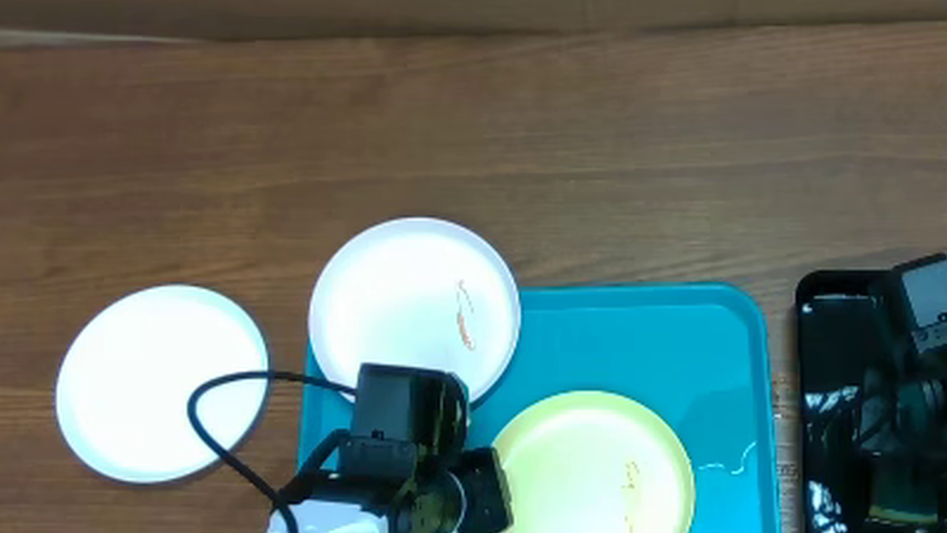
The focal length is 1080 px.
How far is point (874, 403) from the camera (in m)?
0.845
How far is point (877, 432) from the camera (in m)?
0.841
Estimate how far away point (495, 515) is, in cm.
81.1
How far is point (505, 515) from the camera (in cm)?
80.9
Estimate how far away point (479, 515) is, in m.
0.814
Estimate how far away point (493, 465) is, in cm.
81.3
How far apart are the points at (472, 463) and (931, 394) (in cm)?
34.4
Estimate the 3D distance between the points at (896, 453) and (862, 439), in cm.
2.7
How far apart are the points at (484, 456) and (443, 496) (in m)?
0.060
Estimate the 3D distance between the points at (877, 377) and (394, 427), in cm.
37.7
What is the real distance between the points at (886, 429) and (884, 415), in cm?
1.1
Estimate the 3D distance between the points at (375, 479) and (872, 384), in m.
0.397
